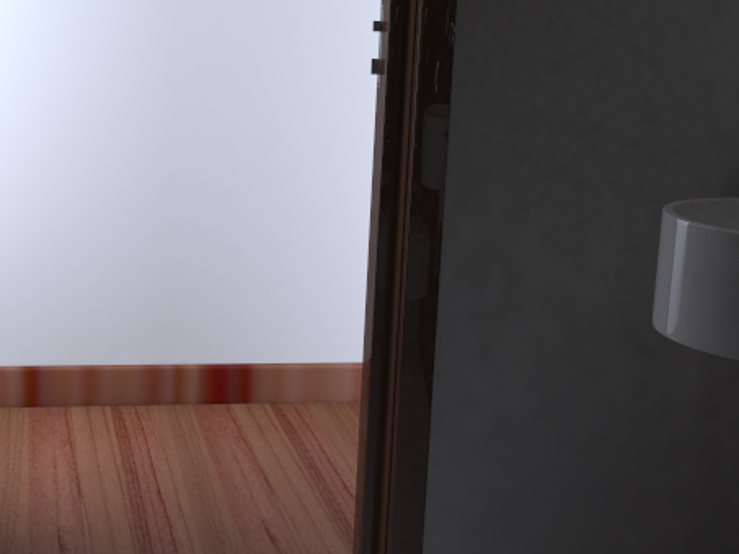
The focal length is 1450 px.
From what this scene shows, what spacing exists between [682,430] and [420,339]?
524mm

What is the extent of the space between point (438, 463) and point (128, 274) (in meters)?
1.64

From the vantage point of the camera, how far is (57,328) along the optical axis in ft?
12.7

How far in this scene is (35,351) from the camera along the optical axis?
3.86m

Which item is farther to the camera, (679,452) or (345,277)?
(345,277)

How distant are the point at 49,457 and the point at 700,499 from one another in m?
1.63

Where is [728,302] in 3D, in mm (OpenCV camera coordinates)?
(468, 33, 1881)

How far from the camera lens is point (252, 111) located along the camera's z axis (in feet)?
12.7

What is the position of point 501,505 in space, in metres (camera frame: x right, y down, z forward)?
(0.23, 0.40, 2.51)

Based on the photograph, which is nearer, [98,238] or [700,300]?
[700,300]

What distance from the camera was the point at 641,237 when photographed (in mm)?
2466

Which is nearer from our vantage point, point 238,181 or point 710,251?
point 710,251

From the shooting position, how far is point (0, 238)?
378cm

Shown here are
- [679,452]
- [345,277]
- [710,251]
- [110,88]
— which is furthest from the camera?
[345,277]

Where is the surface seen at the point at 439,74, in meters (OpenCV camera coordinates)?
(0.11, -0.33, 2.33)

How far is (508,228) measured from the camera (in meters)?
2.41

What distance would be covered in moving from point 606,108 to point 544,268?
0.93ft

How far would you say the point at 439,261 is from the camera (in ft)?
7.85

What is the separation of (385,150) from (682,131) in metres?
0.50

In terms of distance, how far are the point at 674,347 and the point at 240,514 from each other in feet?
3.66

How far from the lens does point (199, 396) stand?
3.97 m

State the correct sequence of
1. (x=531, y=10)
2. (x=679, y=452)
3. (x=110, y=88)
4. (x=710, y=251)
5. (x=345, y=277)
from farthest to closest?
(x=345, y=277) > (x=110, y=88) > (x=679, y=452) > (x=531, y=10) > (x=710, y=251)

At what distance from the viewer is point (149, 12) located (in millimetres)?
3753
